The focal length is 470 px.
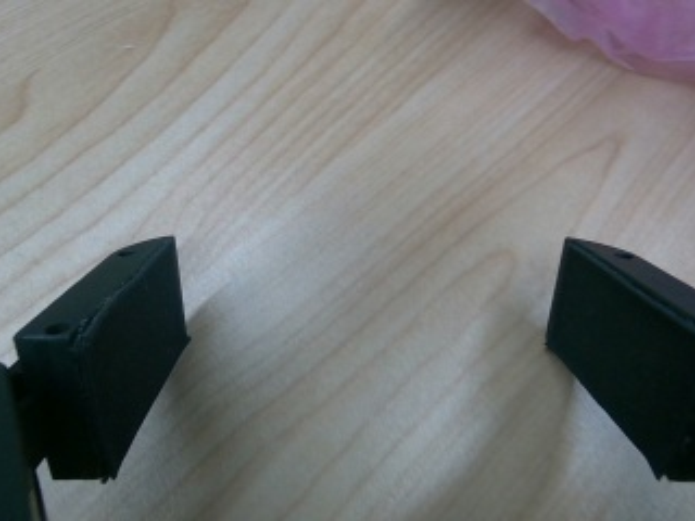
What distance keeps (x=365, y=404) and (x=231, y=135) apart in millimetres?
77

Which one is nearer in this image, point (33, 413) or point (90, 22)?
point (33, 413)

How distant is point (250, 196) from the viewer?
0.117 m

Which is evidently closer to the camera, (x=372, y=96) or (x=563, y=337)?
(x=563, y=337)

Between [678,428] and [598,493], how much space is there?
0.109 feet

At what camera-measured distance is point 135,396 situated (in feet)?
0.233

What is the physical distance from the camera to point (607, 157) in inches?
4.97

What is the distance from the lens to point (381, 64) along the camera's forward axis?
13.8cm

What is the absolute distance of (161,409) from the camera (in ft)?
0.309

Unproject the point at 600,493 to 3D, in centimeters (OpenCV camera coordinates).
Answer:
(4.8, 4.4, 9.1)

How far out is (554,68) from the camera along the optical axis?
0.140 m

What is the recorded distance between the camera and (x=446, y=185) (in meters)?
0.120

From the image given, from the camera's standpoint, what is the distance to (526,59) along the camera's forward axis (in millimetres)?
141

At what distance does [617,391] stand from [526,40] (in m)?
0.112

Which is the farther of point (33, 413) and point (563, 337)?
point (563, 337)

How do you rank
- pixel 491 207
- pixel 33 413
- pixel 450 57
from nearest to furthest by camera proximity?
pixel 33 413
pixel 491 207
pixel 450 57

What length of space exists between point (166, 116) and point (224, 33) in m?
0.035

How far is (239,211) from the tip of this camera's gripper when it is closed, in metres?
0.037

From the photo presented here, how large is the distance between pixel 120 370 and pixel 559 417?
0.083 metres

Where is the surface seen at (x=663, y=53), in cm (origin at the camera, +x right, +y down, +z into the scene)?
(9.5, -6.2, 14.4)

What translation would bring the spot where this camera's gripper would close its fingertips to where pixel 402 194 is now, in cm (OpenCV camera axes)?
(0.8, -2.4, 0.5)

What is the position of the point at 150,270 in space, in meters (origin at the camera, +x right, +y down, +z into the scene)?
(-0.033, 0.002, 0.077)

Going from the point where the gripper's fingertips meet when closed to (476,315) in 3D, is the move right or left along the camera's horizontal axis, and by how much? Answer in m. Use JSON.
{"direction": "right", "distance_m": 0.023}

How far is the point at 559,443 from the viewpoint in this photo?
0.310 feet

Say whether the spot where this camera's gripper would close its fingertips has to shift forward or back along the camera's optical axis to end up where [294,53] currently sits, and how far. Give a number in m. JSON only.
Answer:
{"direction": "forward", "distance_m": 0.025}

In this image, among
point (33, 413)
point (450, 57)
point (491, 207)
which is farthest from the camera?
point (450, 57)

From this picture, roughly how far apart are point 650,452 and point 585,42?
0.124 m
